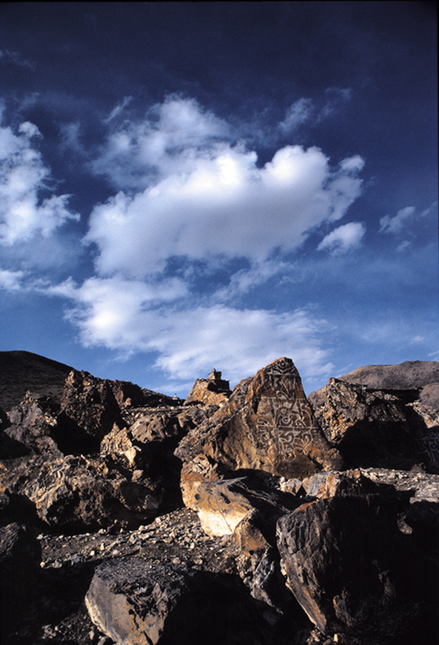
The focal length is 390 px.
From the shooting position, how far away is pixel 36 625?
11.7 feet

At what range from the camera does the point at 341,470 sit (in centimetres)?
650

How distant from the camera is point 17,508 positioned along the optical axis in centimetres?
567

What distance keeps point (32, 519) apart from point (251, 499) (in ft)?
11.0

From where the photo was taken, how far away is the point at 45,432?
728 centimetres

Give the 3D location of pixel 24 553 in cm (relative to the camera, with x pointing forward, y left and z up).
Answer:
(396, 200, -238)

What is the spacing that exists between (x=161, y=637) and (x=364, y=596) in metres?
1.72

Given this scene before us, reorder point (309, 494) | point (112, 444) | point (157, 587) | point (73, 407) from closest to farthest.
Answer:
point (157, 587) → point (309, 494) → point (112, 444) → point (73, 407)

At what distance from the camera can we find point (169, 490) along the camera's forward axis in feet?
20.6

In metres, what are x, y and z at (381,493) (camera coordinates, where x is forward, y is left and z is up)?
(4.57, -1.92, -2.02)

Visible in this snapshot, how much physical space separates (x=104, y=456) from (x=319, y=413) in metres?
4.65

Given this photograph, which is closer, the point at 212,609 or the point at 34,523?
the point at 212,609

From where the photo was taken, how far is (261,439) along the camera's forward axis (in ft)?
21.5

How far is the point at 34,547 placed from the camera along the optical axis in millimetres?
4109

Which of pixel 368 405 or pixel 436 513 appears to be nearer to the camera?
pixel 436 513

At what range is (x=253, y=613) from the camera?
348cm

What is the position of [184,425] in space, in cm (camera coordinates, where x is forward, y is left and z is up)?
(759, 69, -203)

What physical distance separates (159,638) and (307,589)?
1264 mm

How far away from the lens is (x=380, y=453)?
315 inches

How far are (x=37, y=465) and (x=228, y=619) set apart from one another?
4553 mm

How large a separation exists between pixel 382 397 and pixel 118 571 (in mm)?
7062

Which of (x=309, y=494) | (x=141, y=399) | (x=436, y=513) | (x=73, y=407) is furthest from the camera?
(x=141, y=399)

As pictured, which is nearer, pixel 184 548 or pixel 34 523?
pixel 184 548
